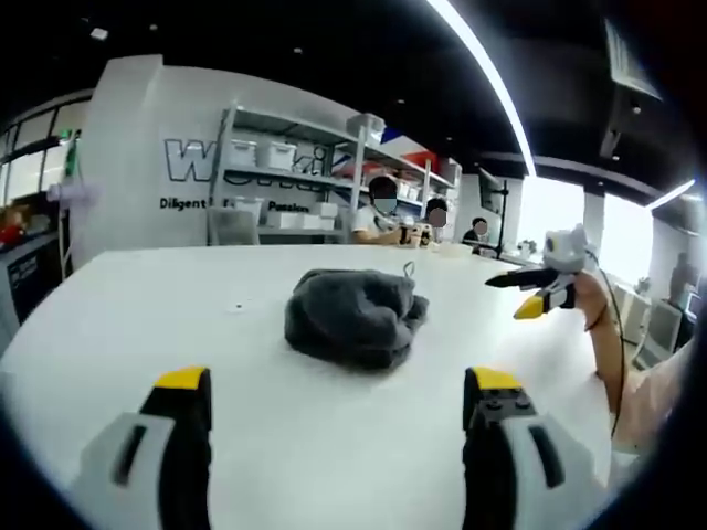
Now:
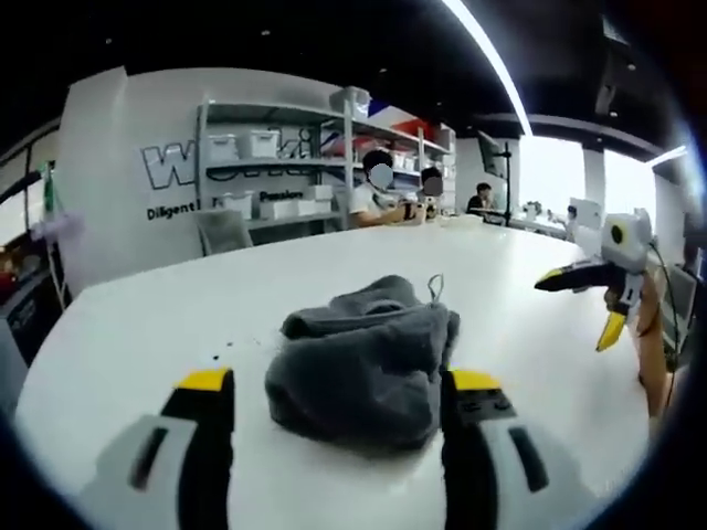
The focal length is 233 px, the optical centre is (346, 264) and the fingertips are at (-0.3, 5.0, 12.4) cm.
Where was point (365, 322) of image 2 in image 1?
[357, 271]
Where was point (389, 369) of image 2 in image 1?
[370, 298]
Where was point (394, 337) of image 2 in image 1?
[375, 280]
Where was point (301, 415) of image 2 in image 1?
[308, 327]
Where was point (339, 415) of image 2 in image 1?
[336, 322]
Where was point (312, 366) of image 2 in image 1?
[322, 284]
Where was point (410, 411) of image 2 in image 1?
[382, 321]
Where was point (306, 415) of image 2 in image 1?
[312, 322]
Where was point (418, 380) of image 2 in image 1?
[388, 311]
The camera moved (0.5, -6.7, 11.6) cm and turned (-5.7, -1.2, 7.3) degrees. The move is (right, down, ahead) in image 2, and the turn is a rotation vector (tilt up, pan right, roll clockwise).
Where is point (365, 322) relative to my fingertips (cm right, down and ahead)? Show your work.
Match in image 1: (357, 271)
Lens distortion: small
Corrected for the turn = (357, 271) rotated by (5.7, 1.2, -7.3) degrees = (361, 246)
Shift in y = 246 - 322 = -76 px
Pixels from centre = 246 - 264 = -18 px
Depth = (focal length * move down - pixels from centre * move ahead) / shift = (233 * (-6.7) - (-18) * 11.6) / (-76) = (-1561.1 - (-208.8)) / (-76) = -1352.3 / (-76) = 17.8 cm
Right of the camera ≈ 1.4 cm
Down from the camera ≈ 4.6 cm
From the fingertips = (right, down, depth) - fingertips = (1.4, 4.6, 17.8) - (-0.3, 5.0, 12.4) = (1.7, -0.4, 5.4) cm
Is that point where the fingertips would close? no
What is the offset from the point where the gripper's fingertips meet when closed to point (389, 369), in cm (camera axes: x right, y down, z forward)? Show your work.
Match in image 1: (370, 298)
Lens distortion: too large to triangulate
Depth by eye ≈ 15.4 cm
Right of the camera ≈ 3.1 cm
Down from the camera ≈ 7.6 cm
From the fingertips = (right, down, depth) - fingertips = (3.1, 7.6, 15.4) - (-0.3, 5.0, 12.4) = (3.4, 2.6, 3.0) cm
Is that point where the fingertips would close? no
